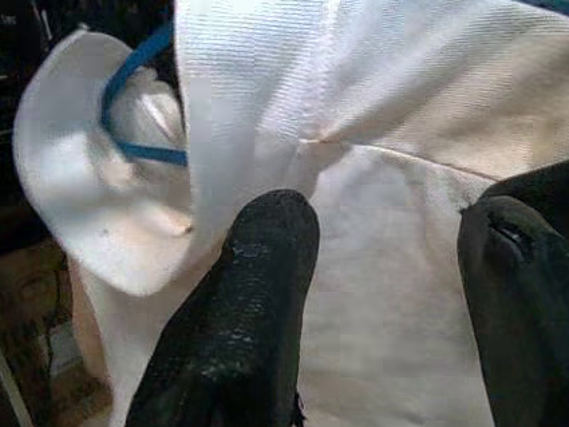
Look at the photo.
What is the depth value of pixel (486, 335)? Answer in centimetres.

8.2 centimetres

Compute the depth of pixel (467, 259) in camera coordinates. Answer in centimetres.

9.4 centimetres

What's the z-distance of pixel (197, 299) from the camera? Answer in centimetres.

7.1 centimetres

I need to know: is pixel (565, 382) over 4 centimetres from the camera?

Yep

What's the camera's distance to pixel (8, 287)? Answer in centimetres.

94.3 centimetres

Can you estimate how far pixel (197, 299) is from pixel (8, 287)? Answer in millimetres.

980 millimetres

